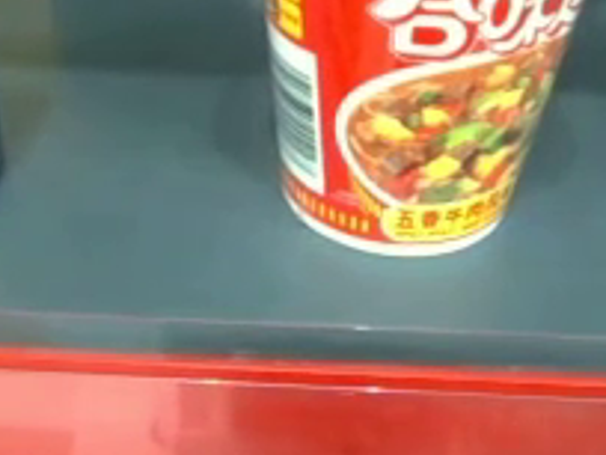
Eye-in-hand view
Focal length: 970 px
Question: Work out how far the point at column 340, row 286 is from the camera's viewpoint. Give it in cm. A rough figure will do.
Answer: That's 24 centimeters.

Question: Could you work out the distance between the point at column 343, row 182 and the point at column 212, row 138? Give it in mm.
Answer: It's about 65 millimeters.

